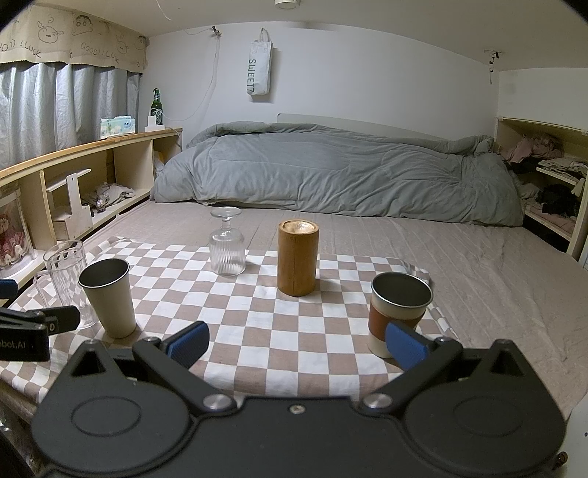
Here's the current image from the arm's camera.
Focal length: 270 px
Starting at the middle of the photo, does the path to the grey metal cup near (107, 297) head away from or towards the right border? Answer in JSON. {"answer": "away from"}
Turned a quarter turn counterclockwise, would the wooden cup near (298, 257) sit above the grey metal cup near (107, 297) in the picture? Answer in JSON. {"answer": "yes"}
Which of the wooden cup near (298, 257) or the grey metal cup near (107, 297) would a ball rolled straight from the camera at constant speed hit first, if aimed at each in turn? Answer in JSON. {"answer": "the grey metal cup"}
